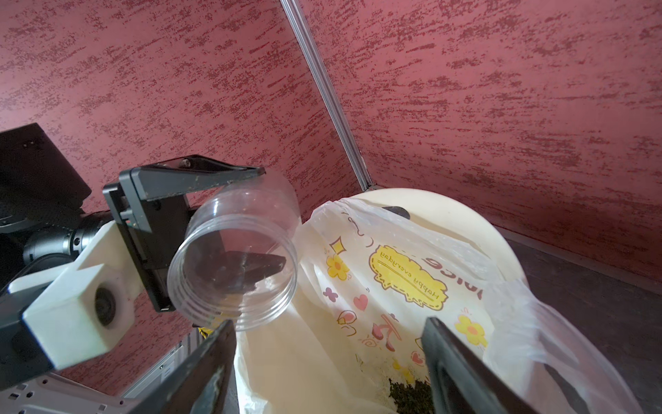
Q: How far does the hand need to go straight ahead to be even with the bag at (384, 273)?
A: 0.193 m
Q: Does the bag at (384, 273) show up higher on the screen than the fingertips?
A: yes
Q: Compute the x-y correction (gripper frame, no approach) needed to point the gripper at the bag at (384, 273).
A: right by 0.081 m, then down by 0.145 m
